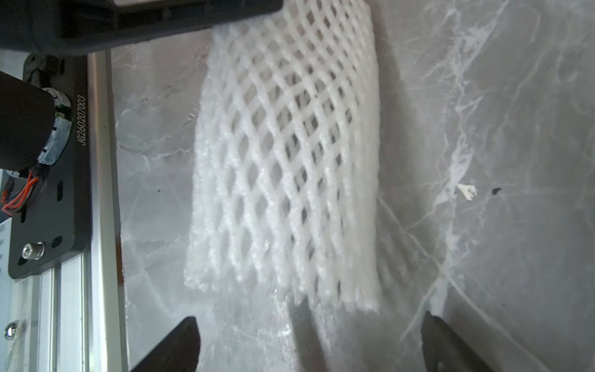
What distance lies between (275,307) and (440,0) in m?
0.169

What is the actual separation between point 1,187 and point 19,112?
0.258 ft

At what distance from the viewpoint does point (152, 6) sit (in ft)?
0.289

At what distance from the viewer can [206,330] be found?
0.150 meters

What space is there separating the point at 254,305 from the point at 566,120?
6.27 inches

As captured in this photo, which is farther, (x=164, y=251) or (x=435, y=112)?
(x=164, y=251)

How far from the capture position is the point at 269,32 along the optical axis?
107 mm

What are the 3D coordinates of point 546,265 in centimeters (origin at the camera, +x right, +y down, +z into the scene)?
(9.5, 2.8, 10.1)

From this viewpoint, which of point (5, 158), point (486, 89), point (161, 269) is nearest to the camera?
point (486, 89)

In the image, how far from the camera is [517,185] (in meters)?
0.109

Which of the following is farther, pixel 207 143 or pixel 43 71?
pixel 43 71

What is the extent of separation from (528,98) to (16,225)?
0.336m

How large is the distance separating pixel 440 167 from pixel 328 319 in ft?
0.270

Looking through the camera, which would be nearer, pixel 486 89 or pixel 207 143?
pixel 207 143

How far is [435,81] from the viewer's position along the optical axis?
0.427 feet

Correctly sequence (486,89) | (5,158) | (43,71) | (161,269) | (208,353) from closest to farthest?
1. (486,89)
2. (208,353)
3. (161,269)
4. (5,158)
5. (43,71)

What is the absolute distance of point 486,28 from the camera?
0.126m

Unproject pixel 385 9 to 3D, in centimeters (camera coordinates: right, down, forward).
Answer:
(4.9, -9.2, 14.8)

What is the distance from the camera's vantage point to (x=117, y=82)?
8.94 inches

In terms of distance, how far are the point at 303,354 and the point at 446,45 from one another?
0.507 ft

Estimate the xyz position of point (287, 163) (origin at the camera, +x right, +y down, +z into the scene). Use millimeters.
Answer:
(-3, -7, 90)

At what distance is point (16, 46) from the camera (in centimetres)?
7.5

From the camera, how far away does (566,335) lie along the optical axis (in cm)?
9.5
